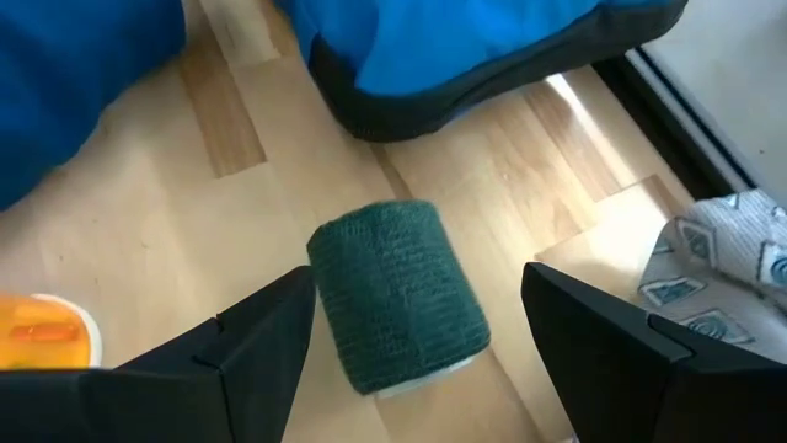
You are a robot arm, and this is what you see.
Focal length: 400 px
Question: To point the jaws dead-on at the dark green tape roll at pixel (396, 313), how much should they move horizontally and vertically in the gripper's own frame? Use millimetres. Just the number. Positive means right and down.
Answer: (-9, 9)

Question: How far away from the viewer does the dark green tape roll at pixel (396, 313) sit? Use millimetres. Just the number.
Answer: 114

